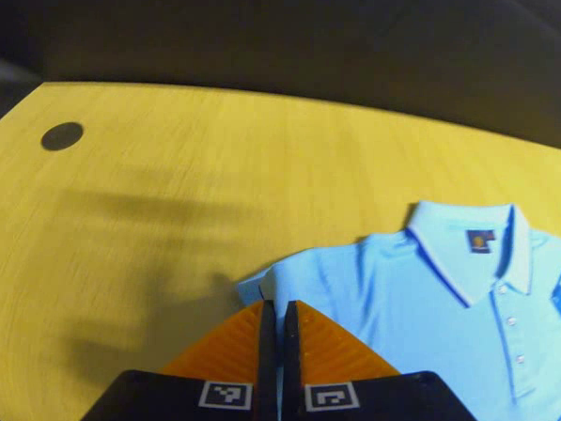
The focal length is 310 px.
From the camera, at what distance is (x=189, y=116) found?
12.09 inches

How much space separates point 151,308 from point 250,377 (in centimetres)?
12.5

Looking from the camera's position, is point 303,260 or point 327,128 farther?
point 327,128

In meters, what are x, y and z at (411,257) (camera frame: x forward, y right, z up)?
(0.230, 0.108, -0.047)

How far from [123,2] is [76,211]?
0.238m

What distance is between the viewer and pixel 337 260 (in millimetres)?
217

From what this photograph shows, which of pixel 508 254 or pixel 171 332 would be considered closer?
pixel 171 332

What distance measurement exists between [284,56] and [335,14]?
0.260ft

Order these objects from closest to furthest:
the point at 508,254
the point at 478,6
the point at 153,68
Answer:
the point at 478,6, the point at 508,254, the point at 153,68

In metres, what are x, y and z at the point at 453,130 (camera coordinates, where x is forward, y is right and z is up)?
(0.380, 0.264, 0.129)

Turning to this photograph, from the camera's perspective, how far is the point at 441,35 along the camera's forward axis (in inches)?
8.41

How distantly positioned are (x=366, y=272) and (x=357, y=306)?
0.031m

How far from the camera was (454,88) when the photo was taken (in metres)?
0.290

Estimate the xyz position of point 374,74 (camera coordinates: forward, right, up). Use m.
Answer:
(0.284, 0.105, 0.167)

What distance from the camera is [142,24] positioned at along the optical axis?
0.750 feet

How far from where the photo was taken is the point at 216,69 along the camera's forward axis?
0.972ft

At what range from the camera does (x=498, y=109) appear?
32.1cm

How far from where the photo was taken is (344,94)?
1.061 feet

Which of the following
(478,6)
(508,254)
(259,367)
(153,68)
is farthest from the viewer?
(153,68)

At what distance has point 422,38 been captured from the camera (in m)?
0.222

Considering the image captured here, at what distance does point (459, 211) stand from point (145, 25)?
0.399m

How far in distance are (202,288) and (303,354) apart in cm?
11.6

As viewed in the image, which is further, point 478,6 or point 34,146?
point 34,146
